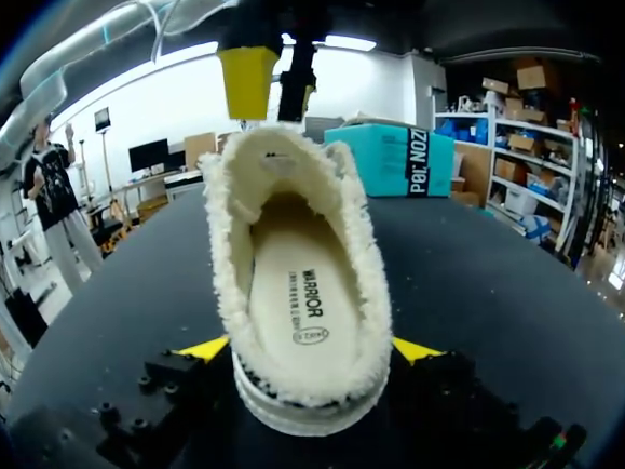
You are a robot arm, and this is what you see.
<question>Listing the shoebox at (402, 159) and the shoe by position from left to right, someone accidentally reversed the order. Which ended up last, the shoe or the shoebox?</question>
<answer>the shoe</answer>
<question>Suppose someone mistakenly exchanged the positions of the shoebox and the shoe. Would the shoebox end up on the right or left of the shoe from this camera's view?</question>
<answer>left</answer>
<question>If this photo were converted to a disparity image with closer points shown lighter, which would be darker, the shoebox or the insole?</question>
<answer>the shoebox</answer>
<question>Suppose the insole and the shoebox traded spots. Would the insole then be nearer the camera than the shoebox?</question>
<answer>no</answer>
